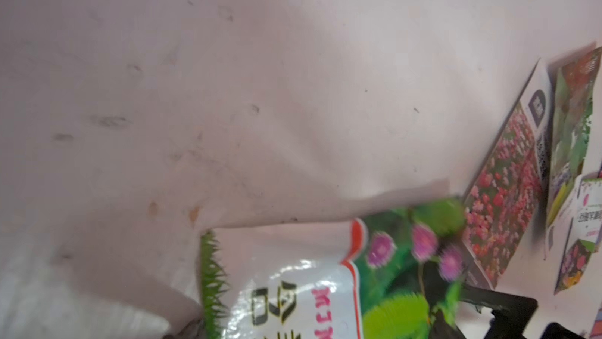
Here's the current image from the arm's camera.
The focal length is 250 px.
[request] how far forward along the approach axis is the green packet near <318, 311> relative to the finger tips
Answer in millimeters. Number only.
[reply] 12
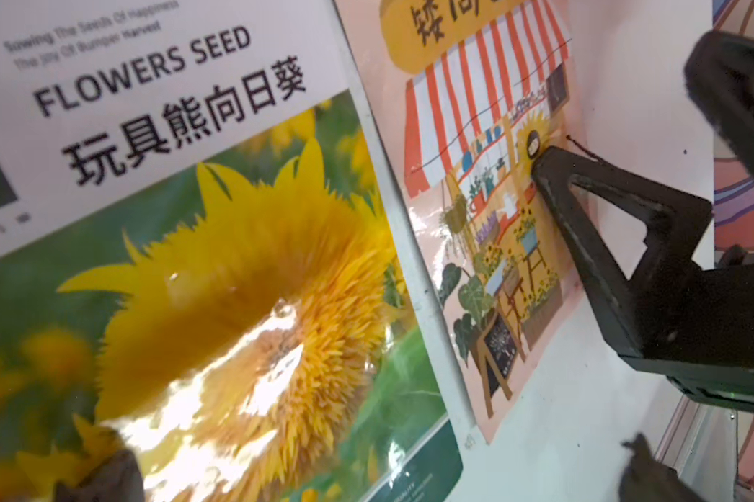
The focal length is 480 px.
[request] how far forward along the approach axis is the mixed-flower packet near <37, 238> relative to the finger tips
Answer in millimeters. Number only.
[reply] 11
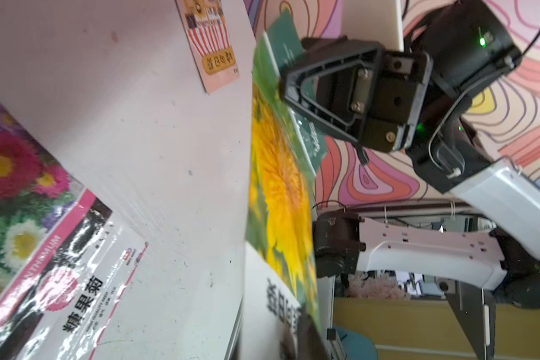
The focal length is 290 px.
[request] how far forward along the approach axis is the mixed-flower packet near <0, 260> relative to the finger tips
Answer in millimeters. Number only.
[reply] 53
